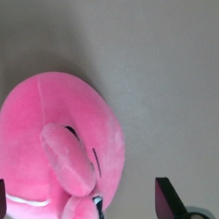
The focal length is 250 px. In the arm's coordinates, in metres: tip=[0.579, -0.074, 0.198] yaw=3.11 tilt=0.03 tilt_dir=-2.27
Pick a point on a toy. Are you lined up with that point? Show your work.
Toy: pixel (53, 148)
Spot straight below the gripper: (82, 160)
Offset right in the image ~ -0.023 m
Offset up in the image ~ 0.009 m
Image right, in the arm's axes = (cos(yaw), sin(yaw)) = (cos(3.11), sin(3.11)) = (-1.000, 0.032)
Image up, in the arm's axes = (-sin(yaw), cos(yaw)) = (-0.032, -1.000)
Move = offset right * image right + offset up * image up = -0.023 * (-1.000, 0.032) + 0.009 * (-0.032, -1.000) = (0.023, -0.010) m
Goal = tip + move = (0.579, -0.074) + (0.023, -0.010) = (0.602, -0.084) m
Distance to move = sqrt(0.023**2 + (-0.010)**2) = 0.025 m
Lined up (within 0.02 m)? 0.025 >= 0.02, so no
